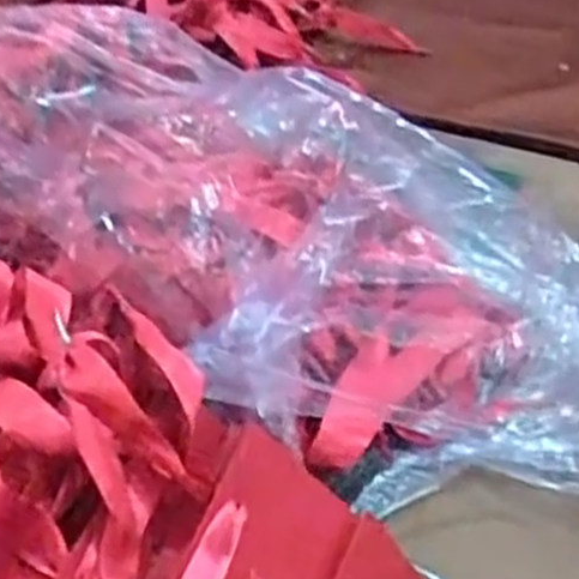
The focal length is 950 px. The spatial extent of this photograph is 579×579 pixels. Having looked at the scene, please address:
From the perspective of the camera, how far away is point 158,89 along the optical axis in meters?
0.575

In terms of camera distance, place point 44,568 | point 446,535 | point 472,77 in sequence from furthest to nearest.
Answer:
point 472,77 > point 446,535 > point 44,568

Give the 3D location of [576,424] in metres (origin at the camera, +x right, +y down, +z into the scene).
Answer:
(0.163, 0.078, 0.537)

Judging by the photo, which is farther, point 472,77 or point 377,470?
point 472,77

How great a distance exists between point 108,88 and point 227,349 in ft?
0.698

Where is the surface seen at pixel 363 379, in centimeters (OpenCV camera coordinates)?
(3.8, 4.6, 48.5)

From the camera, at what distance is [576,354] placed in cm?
53.1

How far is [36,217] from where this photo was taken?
50.9 centimetres

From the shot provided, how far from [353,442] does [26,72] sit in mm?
283

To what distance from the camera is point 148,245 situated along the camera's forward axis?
0.499 m

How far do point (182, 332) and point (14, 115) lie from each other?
17.2cm

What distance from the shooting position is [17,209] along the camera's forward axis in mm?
513

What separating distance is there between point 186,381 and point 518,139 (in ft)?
1.212

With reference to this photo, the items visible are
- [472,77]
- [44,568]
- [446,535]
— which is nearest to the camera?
[44,568]

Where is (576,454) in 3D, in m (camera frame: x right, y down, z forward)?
(0.158, 0.092, 0.519)

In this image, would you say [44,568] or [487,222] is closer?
[44,568]

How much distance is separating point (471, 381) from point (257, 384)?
0.130 meters

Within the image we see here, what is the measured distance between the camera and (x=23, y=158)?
1.748 feet

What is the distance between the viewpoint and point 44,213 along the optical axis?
50.7 centimetres

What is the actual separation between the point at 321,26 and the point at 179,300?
0.388 metres

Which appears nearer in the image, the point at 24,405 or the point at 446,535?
the point at 24,405

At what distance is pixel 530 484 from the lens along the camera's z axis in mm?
508

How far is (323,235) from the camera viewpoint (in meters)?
0.440
